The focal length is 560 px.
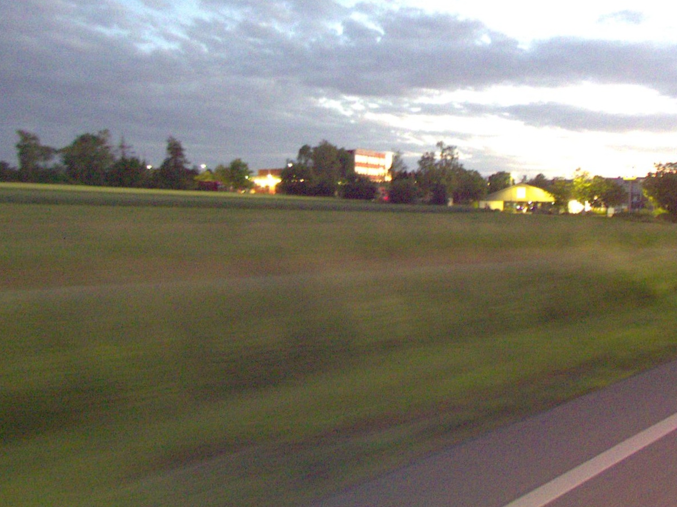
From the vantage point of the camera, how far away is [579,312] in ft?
29.5

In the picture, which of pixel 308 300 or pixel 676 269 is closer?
pixel 308 300

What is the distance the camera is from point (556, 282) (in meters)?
8.83

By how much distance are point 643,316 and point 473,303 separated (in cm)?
264

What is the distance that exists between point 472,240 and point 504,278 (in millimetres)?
7633

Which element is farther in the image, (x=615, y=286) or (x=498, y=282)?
(x=615, y=286)

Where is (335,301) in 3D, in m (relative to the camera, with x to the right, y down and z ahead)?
(-0.03, 0.56, 6.94)

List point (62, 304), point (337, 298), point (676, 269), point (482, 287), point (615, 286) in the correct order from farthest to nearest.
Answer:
1. point (676, 269)
2. point (615, 286)
3. point (482, 287)
4. point (337, 298)
5. point (62, 304)

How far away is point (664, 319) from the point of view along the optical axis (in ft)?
26.8

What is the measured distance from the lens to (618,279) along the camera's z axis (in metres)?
10.1

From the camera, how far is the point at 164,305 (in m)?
5.64

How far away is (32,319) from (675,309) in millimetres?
9364

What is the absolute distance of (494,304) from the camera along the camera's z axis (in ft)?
26.7

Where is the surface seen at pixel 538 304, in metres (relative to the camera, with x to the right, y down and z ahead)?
(3.06, 0.76, 8.55)

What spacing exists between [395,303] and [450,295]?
3.85ft

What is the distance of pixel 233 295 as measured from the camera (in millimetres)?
6888

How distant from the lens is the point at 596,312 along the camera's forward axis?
9.02m

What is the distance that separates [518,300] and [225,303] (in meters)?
4.50

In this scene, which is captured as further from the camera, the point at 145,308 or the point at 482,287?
the point at 482,287

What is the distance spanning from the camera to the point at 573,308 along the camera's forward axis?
885 cm

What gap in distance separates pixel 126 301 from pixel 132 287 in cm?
19

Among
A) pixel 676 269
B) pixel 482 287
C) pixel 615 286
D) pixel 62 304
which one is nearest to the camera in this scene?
pixel 62 304

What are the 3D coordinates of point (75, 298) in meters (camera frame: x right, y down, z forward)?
(-2.74, 0.45, 6.08)
